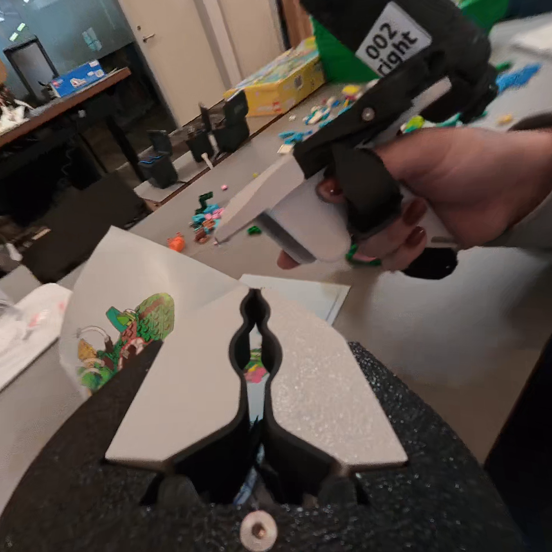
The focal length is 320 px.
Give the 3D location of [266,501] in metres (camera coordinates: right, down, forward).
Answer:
(-0.007, 0.144, 0.183)

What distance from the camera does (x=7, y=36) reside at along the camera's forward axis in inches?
116.53

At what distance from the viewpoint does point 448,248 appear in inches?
8.13

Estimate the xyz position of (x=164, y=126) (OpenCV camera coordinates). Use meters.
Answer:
(-1.434, -1.832, 4.129)

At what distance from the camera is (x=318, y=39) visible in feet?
2.558

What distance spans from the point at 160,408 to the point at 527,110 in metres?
0.561

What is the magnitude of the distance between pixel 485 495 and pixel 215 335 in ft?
0.239

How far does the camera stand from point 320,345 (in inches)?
3.67

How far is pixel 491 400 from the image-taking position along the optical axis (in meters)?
0.199

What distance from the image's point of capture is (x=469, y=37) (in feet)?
0.632

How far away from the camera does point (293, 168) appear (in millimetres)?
161

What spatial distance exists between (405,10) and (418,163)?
0.082 meters

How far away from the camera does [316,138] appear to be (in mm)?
158

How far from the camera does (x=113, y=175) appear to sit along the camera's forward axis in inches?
25.57

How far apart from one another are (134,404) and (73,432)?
13mm

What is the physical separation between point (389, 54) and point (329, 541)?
242 mm

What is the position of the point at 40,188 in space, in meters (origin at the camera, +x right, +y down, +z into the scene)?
(-1.211, -0.431, 1.587)
